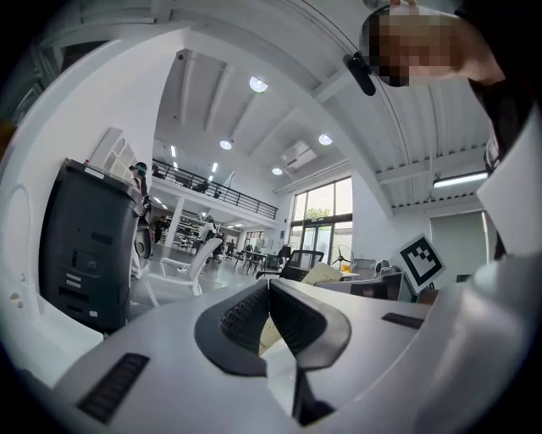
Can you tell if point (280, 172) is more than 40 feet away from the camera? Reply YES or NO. NO
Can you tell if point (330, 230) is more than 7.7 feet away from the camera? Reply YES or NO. YES
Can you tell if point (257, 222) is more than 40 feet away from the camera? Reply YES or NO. NO
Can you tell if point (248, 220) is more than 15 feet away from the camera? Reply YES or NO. YES
